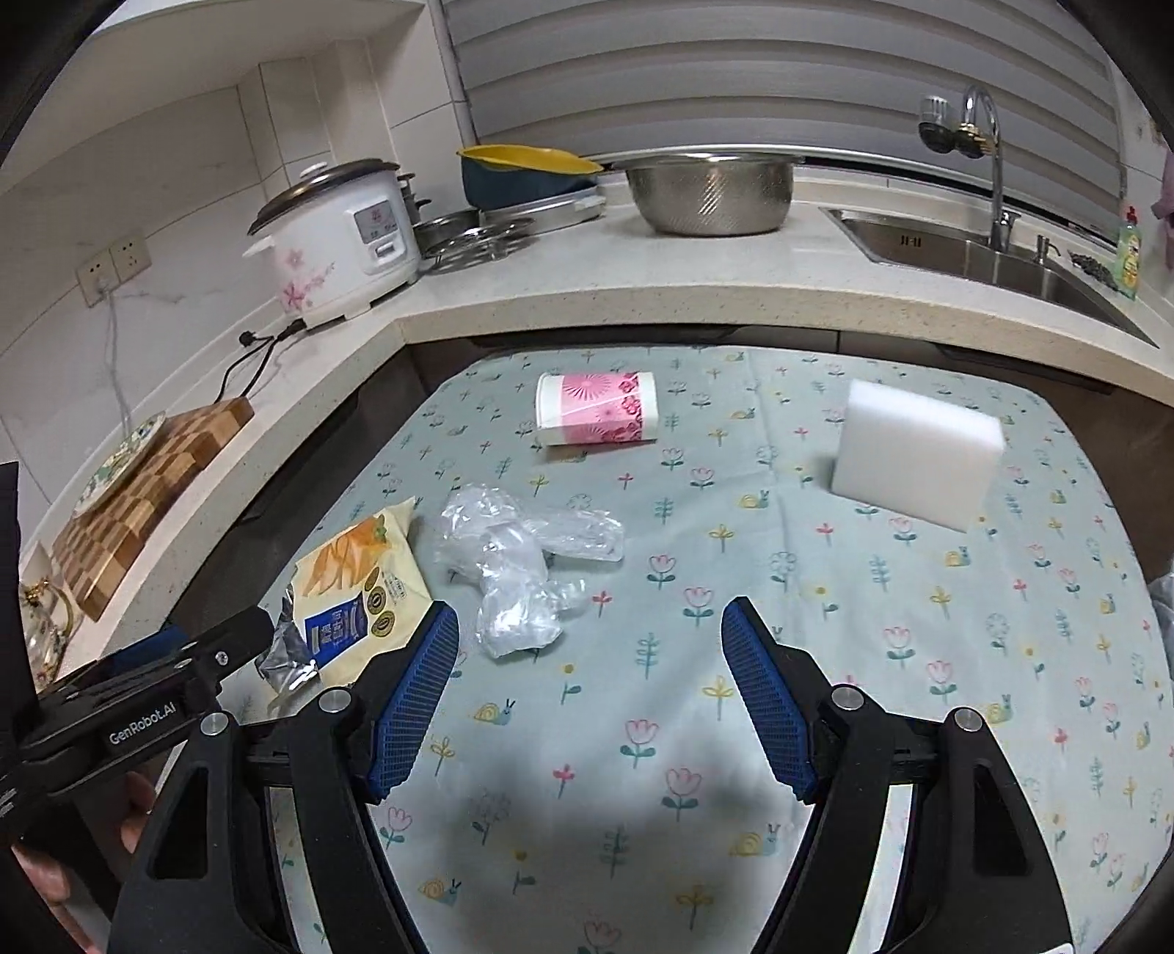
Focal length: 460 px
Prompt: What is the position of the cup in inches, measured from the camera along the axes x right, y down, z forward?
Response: (0.2, -2.0, 12.2)

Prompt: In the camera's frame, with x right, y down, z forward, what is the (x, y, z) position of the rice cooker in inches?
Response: (-13.3, -13.7, 18.5)

